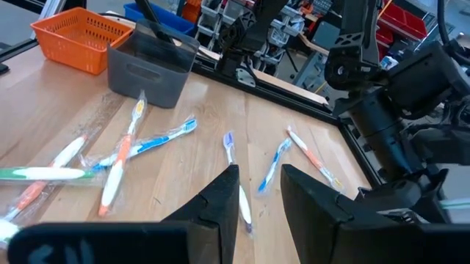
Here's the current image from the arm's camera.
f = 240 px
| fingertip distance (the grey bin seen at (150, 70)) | 0.343 m |
